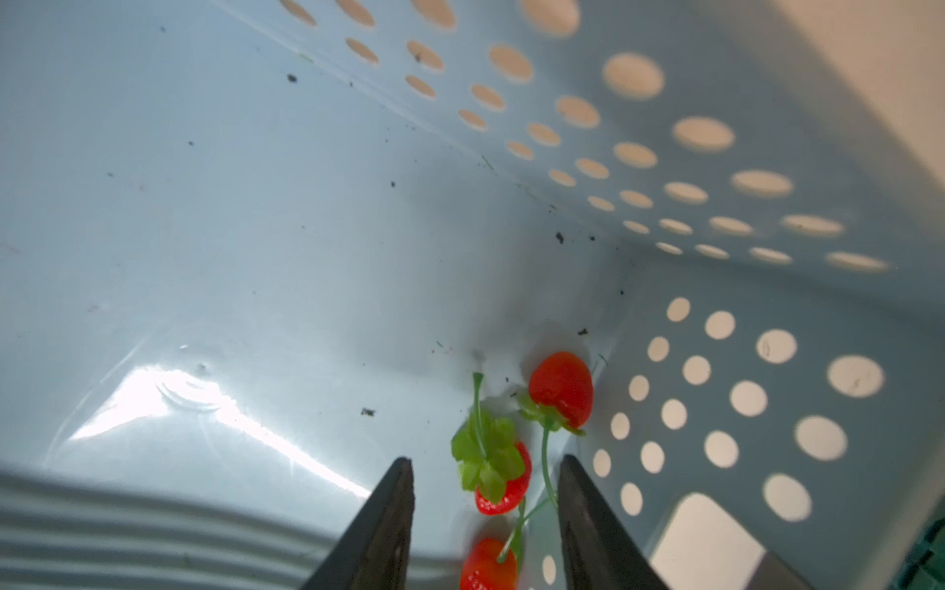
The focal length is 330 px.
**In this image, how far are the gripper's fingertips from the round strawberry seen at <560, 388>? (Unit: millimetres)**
50mm

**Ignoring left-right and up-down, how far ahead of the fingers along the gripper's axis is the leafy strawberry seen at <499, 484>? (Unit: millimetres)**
16mm

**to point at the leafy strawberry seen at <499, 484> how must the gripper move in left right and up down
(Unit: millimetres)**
right by 8mm, then down by 24mm

